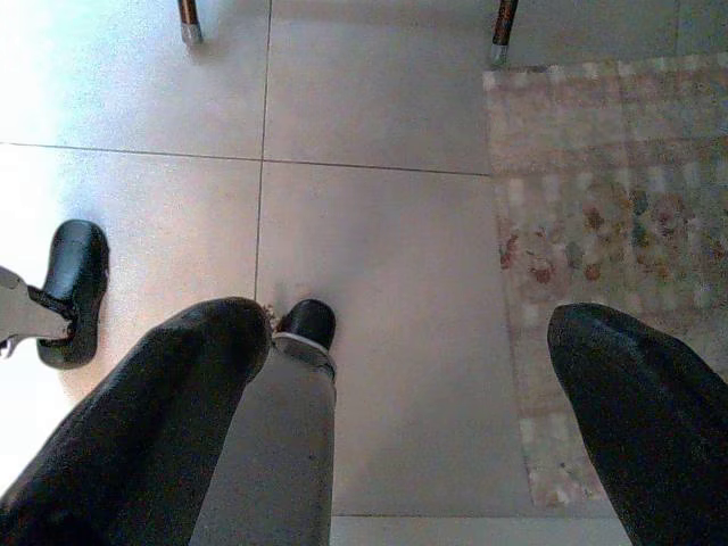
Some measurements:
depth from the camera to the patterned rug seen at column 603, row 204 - 65.8 centimetres.
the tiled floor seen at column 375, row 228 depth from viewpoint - 63.1 centimetres.
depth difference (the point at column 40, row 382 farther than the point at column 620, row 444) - 51.7 centimetres.
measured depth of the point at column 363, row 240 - 62.9 centimetres.
